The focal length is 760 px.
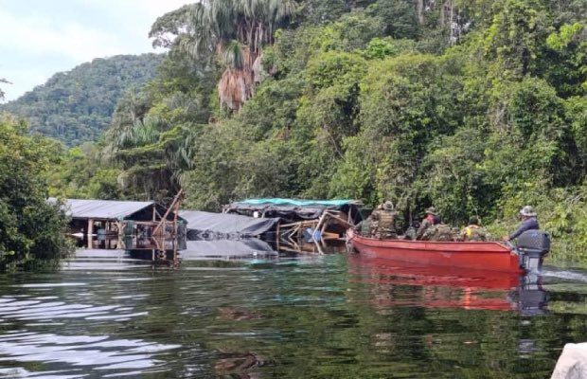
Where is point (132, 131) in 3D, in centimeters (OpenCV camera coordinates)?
(-1155, -417, 5447)

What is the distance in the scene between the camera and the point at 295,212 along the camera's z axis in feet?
128

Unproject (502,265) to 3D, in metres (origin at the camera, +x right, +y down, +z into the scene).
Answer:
(4.81, 1.76, 17.53)

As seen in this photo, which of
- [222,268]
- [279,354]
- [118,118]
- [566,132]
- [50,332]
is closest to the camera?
[279,354]

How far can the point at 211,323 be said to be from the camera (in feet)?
33.6

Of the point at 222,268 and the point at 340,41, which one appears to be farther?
the point at 340,41

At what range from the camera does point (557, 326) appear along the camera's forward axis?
9852 millimetres

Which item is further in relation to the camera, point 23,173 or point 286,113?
point 286,113

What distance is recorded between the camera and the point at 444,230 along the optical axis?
67.6ft

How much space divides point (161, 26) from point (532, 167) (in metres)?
44.5

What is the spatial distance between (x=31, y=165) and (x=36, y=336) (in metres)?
14.7

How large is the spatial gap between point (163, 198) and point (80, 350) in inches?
1883

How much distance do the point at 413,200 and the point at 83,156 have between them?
36.5 meters

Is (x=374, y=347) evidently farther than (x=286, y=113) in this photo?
No

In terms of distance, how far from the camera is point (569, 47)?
32750mm

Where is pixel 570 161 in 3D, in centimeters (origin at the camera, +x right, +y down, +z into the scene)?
(1120, -113, 3077)

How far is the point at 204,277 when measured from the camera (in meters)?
17.5

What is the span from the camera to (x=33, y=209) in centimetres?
2217

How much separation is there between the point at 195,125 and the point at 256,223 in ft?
60.2

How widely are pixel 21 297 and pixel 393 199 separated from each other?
78.0 ft

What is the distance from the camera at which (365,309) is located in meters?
11.7

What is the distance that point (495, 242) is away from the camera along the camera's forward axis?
17.6m

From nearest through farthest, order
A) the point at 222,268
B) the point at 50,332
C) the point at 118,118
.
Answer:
the point at 50,332, the point at 222,268, the point at 118,118
